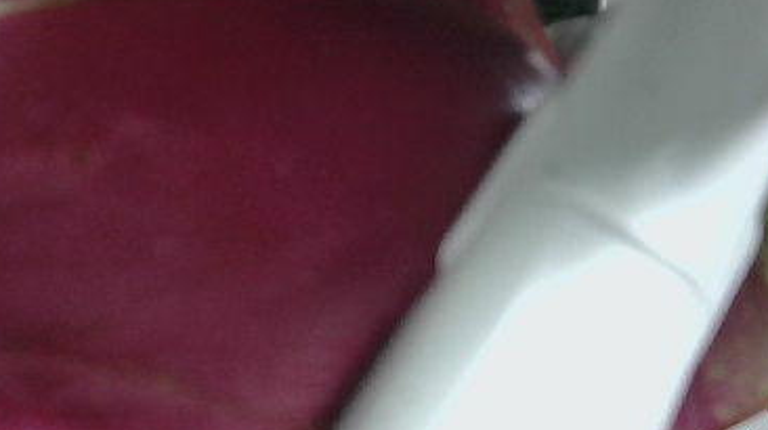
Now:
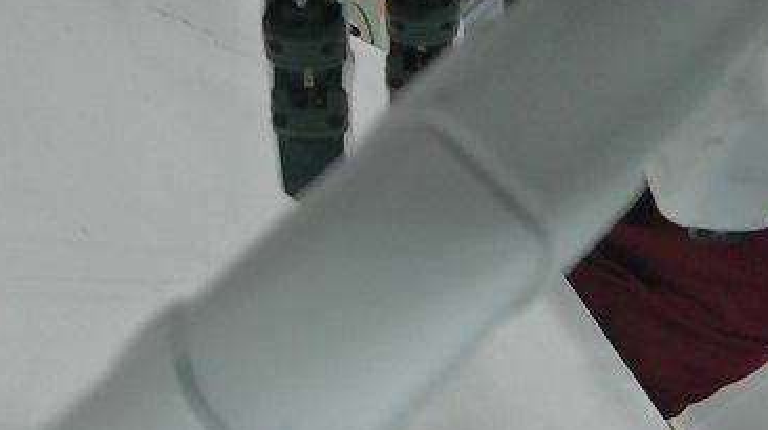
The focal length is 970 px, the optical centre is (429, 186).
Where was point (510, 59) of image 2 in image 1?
moved
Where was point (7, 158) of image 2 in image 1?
out of view
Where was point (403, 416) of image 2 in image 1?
moved
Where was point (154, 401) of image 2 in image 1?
moved
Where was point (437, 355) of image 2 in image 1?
moved
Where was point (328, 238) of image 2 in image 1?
moved
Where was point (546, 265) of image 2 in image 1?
moved
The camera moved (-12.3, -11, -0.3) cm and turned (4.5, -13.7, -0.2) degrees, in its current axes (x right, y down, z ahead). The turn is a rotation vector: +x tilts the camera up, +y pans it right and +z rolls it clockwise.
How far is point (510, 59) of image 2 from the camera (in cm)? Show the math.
Same point in image 1: it moved, so can't triangulate
Estimated depth ≈ 6.9 cm
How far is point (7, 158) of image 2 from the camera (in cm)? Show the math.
Same point in image 1: out of view, so can't triangulate
Estimated depth ≈ 46.5 cm
